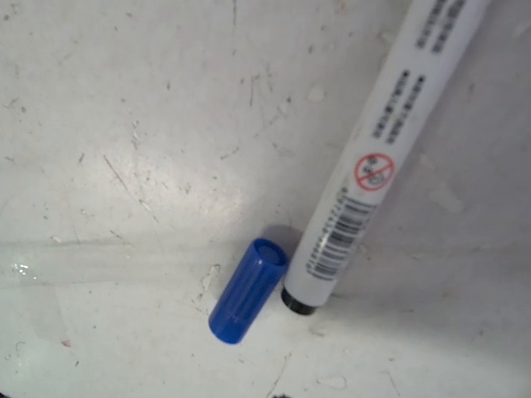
<question>How long would the blue cap @ x=262, y=267 be if I held it up to a ruler?</question>
<answer>I'd say 3.6cm.</answer>
<question>How much distance separates the camera from the blue cap @ x=262, y=267?</question>
<answer>Close to 10.2cm.</answer>
<question>Looking at the blue cap @ x=262, y=267, how wide is it?</question>
<answer>Just about 1.3cm.</answer>
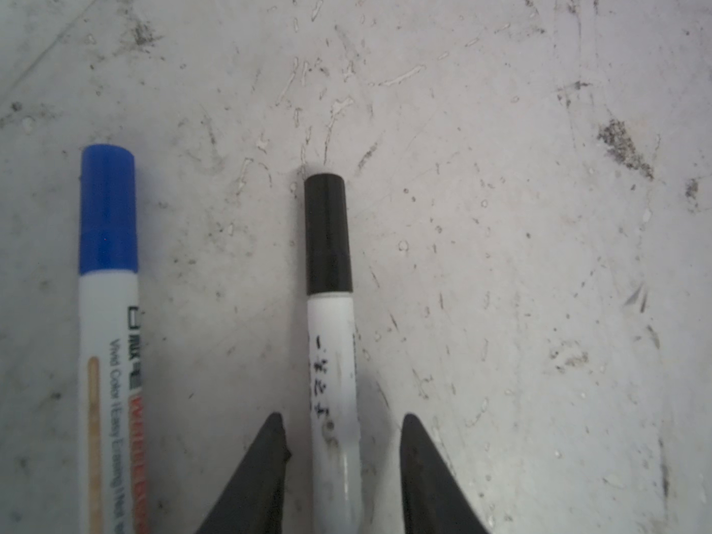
<question>How long would the blue pen cap @ x=108, y=234 be if I held it up to a ruler?</question>
<answer>I'd say 3.3cm.</answer>
<question>How much distance separates the camera from the blue pen cap @ x=108, y=234?</question>
<answer>Close to 9.3cm.</answer>
<question>Looking at the black cap @ x=325, y=211, how wide is it?</question>
<answer>Just about 1.3cm.</answer>
